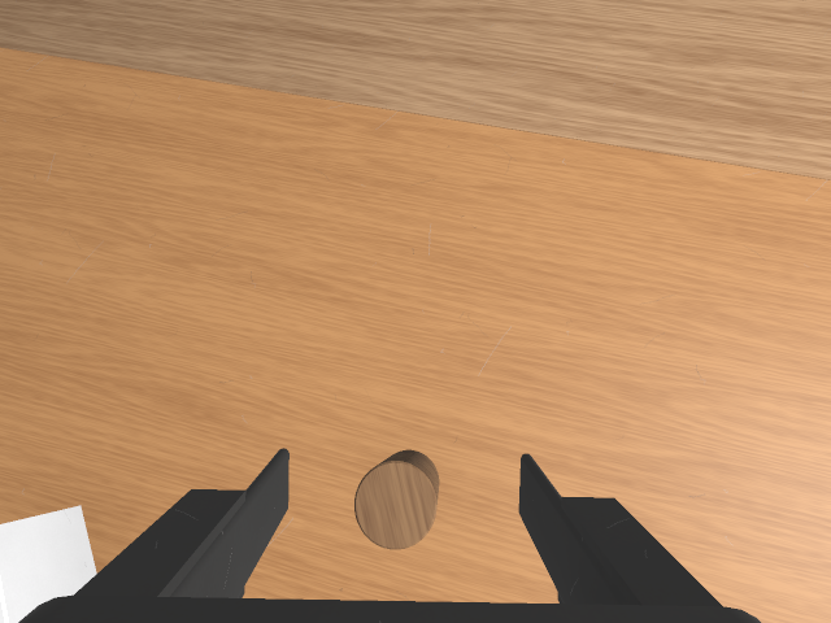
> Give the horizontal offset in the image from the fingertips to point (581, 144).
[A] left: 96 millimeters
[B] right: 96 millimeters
B
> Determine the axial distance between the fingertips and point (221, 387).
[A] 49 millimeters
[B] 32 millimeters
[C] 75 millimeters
C
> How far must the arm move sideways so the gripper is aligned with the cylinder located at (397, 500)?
left: 2 millimeters
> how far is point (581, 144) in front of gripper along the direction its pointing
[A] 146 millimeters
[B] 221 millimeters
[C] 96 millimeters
C
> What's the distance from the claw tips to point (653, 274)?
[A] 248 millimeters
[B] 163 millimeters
B
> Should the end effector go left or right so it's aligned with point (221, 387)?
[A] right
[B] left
B
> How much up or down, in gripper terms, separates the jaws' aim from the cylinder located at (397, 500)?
down: 6 millimeters
